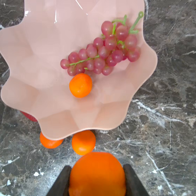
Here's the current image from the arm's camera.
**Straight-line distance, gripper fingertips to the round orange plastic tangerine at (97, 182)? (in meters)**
I'd put it at 0.020 m.

